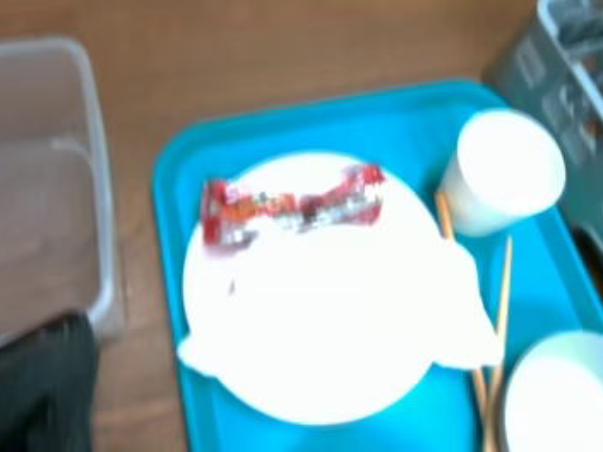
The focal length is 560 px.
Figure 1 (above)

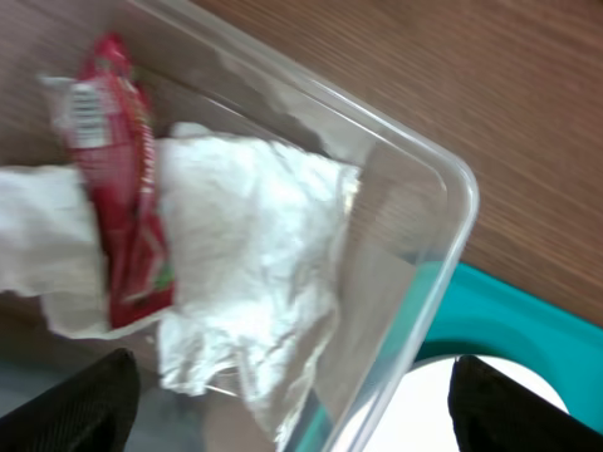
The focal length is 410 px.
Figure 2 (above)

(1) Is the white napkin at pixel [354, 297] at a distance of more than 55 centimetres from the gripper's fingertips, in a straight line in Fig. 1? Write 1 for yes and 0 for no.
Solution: 0
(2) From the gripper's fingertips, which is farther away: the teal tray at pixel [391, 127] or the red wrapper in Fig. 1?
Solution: The teal tray
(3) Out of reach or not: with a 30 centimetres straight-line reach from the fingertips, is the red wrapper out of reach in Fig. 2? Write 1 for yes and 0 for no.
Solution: 0
